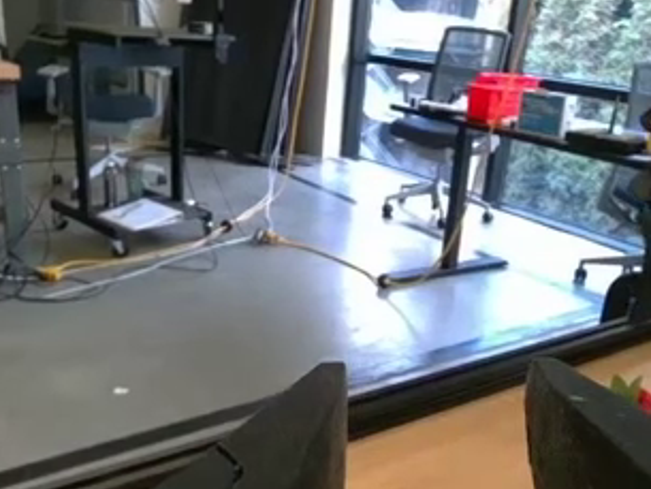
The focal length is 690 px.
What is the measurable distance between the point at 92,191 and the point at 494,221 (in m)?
2.090

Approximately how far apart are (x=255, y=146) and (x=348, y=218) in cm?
115.4

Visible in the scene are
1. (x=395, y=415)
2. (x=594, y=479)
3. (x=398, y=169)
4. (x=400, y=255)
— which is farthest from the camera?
(x=398, y=169)

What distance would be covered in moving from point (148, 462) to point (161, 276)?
2.634 meters

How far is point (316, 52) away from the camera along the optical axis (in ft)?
15.710

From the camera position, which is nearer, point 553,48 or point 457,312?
point 457,312

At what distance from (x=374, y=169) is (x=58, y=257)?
251.0cm

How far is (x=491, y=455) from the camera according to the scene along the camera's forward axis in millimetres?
417

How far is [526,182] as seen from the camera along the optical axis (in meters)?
3.805

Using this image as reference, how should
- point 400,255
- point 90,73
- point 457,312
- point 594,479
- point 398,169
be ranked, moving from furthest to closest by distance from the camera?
1. point 398,169
2. point 400,255
3. point 90,73
4. point 457,312
5. point 594,479

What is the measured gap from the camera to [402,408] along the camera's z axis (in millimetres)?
445

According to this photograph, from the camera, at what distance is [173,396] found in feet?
6.667

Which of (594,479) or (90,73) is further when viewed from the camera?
(90,73)

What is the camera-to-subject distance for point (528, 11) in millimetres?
3830

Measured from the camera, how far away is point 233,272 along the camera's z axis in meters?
3.005

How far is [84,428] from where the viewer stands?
1.856 m

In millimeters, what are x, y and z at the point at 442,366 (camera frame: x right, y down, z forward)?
(84, 87, 485)

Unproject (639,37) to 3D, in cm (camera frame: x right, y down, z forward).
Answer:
(158.8, -104.5, 344.6)

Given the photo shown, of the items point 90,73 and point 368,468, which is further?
point 90,73

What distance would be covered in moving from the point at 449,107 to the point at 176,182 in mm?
1511

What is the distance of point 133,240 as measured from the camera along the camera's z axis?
10.465 feet

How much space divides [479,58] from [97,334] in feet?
8.072

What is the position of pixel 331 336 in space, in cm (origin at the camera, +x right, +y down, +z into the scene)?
(2.7, 33.3, 248.7)
